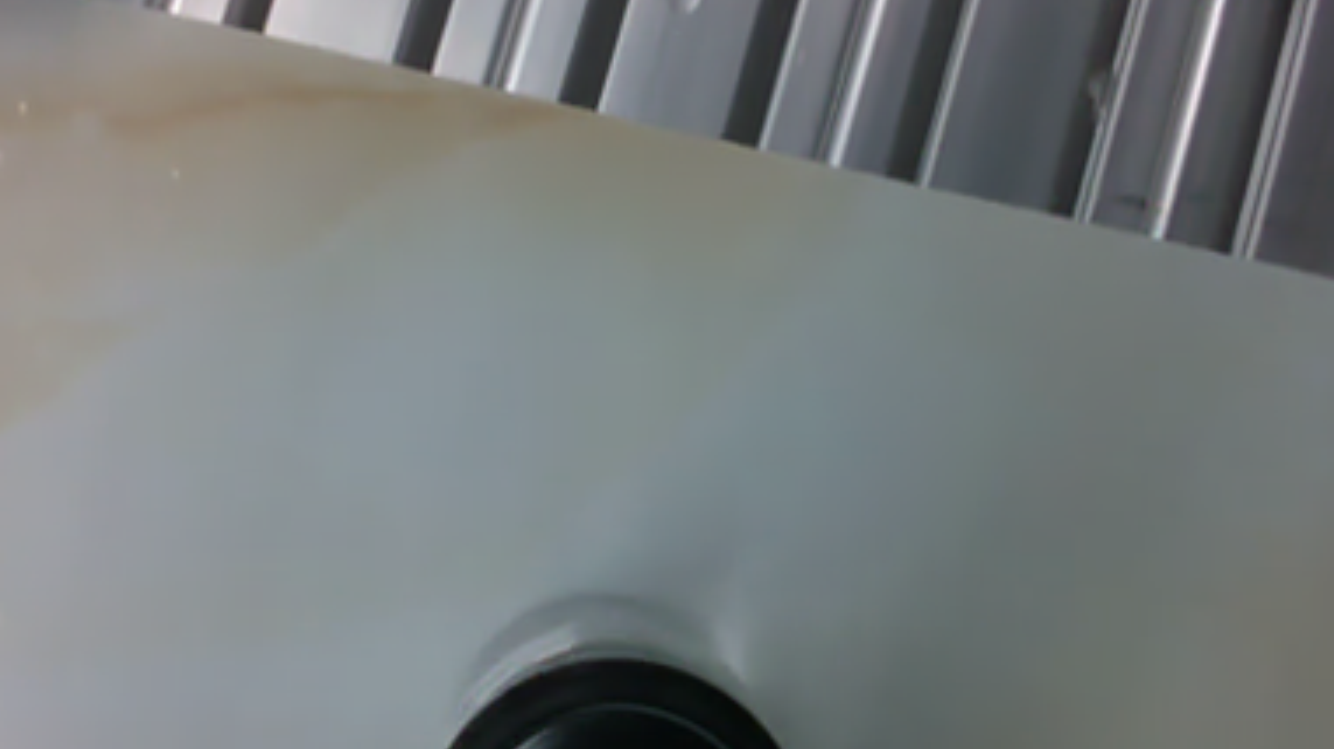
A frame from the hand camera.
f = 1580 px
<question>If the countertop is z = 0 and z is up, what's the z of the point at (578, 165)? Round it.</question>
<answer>Around 0 inches.</answer>
